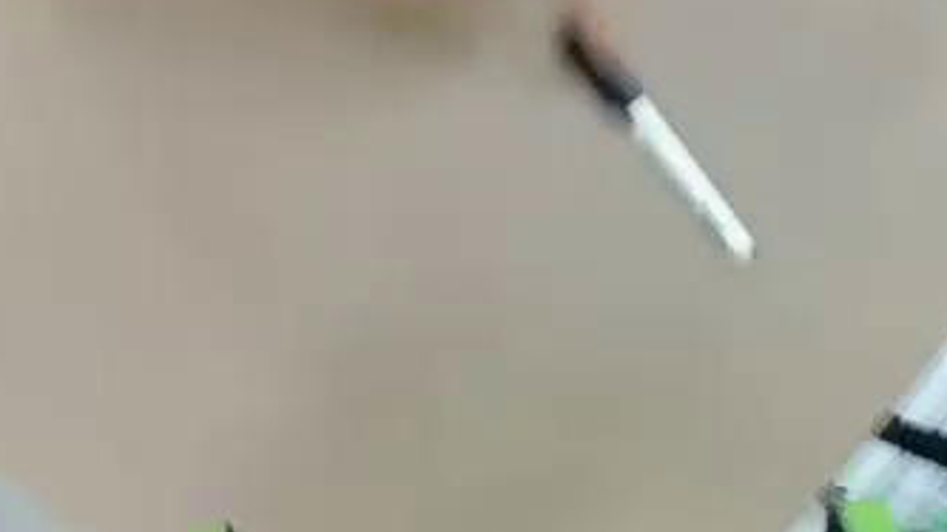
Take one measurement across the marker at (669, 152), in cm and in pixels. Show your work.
Real span ≈ 13.6 cm
Opposite edges: (564, 28), (753, 251)
Apparent span = √((753 - 564)² + (251 - 28)²) = 292 px
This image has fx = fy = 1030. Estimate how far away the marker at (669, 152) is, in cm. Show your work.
Depth = focal length × real span / apparent span = 1030 × 13.6 / 292 = 48.0 cm
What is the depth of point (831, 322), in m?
0.474
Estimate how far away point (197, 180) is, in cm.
46.7
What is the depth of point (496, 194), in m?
0.470
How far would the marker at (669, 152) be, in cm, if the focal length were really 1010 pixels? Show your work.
Depth = focal length × real span / apparent span = 1010 × 13.6 / 292 = 47.0 cm
